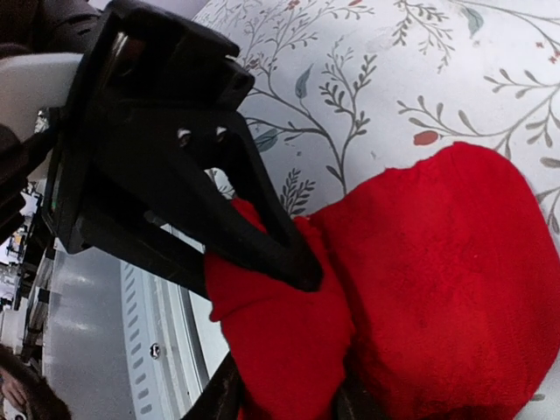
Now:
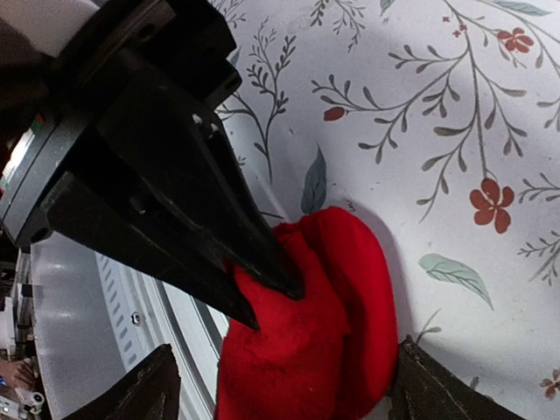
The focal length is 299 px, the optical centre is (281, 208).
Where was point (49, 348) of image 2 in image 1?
[56, 358]
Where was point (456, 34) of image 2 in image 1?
[552, 60]
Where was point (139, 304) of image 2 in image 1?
[162, 336]
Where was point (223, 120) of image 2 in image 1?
[288, 139]
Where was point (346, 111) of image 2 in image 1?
[439, 136]
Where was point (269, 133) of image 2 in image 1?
[345, 156]
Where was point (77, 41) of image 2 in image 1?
moved
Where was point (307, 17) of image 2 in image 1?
[388, 37]
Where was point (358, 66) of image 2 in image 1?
[450, 88]
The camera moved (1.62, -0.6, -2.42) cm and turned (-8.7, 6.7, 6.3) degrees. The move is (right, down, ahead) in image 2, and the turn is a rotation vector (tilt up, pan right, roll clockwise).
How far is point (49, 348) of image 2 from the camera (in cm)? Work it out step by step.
Same point in image 1: (56, 358)
Lens distortion: too large to triangulate
Depth by eye ≈ 35.0 cm
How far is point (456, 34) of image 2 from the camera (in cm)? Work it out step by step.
Same point in image 1: (552, 60)
Lens distortion: too large to triangulate
Depth by eye ≈ 10.0 cm
